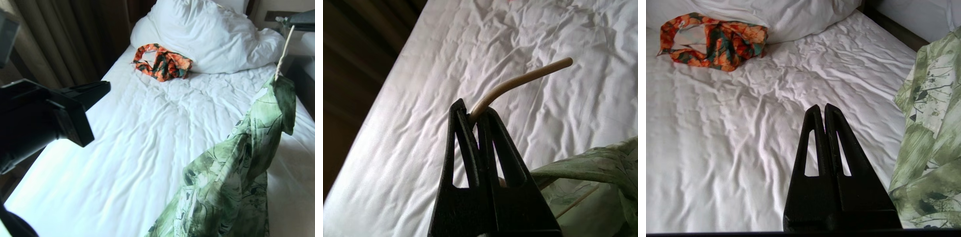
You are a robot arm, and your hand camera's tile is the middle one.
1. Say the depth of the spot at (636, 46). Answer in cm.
56.8 cm
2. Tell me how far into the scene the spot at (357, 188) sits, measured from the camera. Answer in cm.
71.0 cm
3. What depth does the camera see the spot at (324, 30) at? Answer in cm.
135.5 cm
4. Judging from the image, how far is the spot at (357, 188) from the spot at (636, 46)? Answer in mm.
798 mm
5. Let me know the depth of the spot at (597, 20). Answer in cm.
63.9 cm
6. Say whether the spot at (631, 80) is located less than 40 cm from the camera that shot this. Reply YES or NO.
NO
